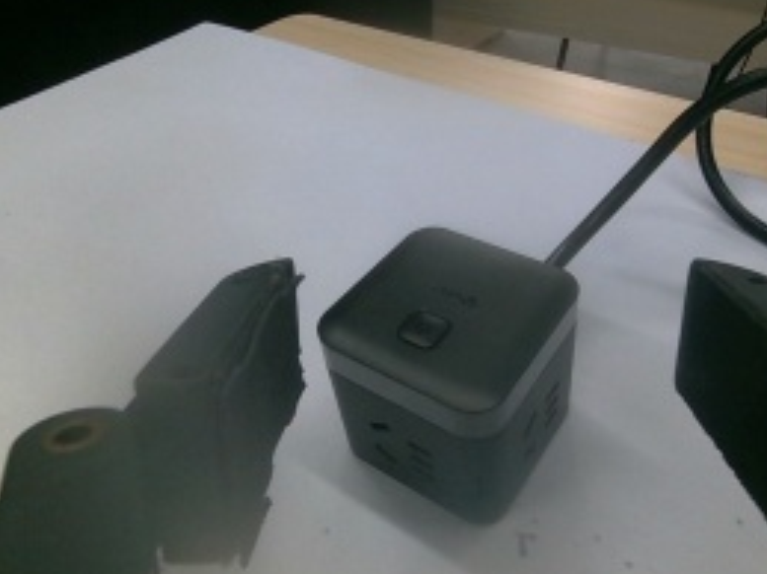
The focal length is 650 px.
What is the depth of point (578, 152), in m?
0.34
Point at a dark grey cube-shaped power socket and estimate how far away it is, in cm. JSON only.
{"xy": [448, 332], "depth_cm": 17.4}
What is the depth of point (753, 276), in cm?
9.7
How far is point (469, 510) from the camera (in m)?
0.19
